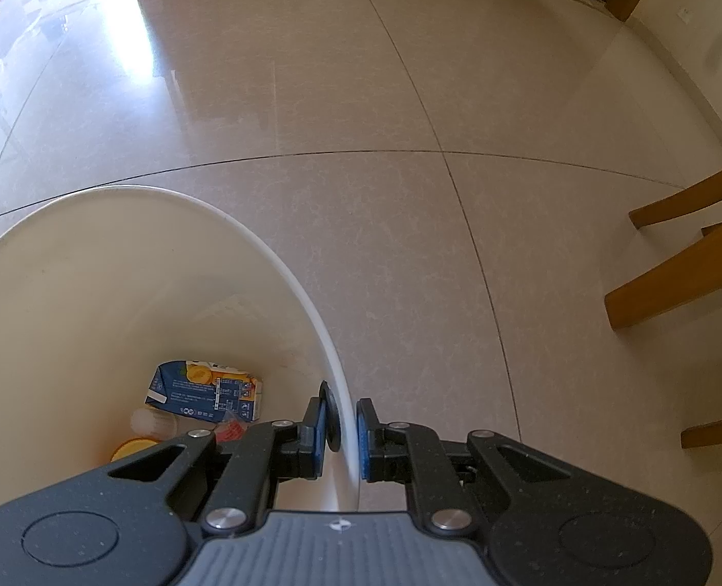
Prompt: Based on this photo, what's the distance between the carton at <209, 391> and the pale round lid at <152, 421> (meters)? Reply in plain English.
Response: It comes to 0.068 metres.

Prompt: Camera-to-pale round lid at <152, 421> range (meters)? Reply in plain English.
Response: Its depth is about 0.278 metres.

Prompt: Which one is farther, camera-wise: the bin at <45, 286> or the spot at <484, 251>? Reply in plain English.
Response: It's the spot at <484, 251>.

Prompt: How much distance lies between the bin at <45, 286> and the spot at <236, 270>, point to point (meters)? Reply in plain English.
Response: Straight line: 0.114 metres.

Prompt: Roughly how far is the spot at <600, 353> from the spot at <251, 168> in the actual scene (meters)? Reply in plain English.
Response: Roughly 0.546 metres in a straight line.

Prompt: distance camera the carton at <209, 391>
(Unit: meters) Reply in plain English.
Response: The carton at <209, 391> sits about 0.335 metres away.

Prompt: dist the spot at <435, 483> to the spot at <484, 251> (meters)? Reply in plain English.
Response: approx 0.452 metres

